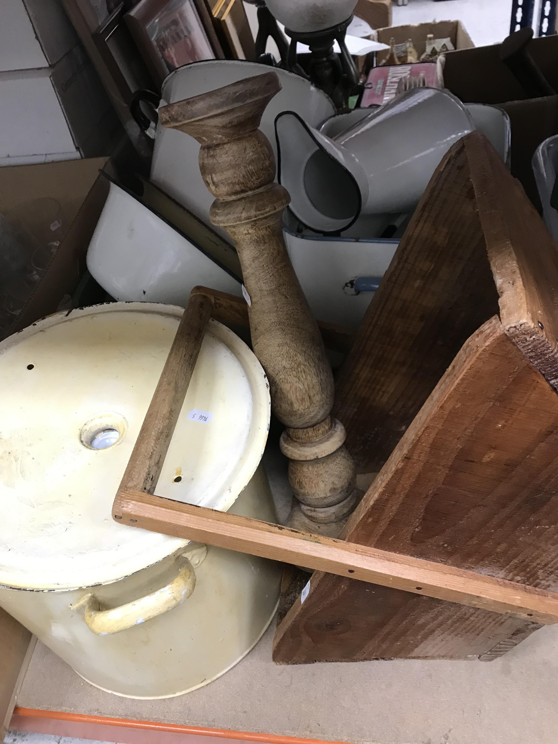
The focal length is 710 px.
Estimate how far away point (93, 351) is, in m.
0.787
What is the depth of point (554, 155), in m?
0.929
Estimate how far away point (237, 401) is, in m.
0.711
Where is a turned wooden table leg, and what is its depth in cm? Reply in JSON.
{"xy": [271, 294], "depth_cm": 70.5}
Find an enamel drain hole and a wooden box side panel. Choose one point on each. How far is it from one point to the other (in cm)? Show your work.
Enamel drain hole: at (103, 431), depth ≈ 73.7 cm
Wooden box side panel: at (416, 317), depth ≈ 79.4 cm
Offset across the image ≈ 35.6 cm
Depth offset = 79.4 - 73.7 = 5.7 cm
Straight-line distance = sqrt(offset across the image^2 + depth offset^2) = sqrt(35.6^2 + 5.7^2) = 36.1 cm
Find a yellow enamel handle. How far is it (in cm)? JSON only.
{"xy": [140, 605], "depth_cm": 62.5}
